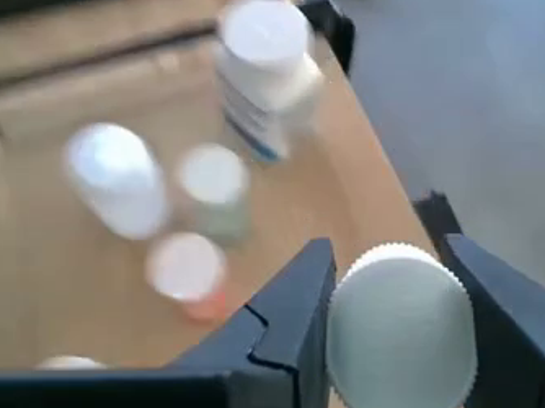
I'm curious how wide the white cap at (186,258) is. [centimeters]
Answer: 3.0 centimeters.
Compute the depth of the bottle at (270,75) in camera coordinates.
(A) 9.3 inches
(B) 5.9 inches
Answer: (A) 9.3 inches
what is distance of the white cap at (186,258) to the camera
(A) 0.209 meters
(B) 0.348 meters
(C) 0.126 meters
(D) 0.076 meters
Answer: (A) 0.209 meters
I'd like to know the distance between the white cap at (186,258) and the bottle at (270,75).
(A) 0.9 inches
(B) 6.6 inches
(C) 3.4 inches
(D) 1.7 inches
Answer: (C) 3.4 inches
